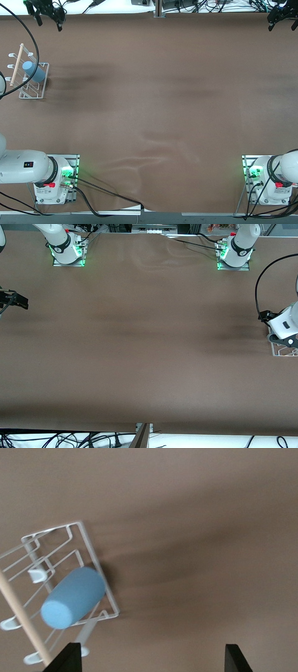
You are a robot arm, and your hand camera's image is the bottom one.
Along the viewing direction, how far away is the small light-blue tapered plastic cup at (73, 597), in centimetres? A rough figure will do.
42 cm
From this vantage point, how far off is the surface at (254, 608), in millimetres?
513 mm
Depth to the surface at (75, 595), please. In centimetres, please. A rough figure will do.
42 cm
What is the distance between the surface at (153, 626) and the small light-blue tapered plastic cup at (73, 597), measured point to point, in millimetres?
224 mm
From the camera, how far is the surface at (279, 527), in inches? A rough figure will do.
17 in
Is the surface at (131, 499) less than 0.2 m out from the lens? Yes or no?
no
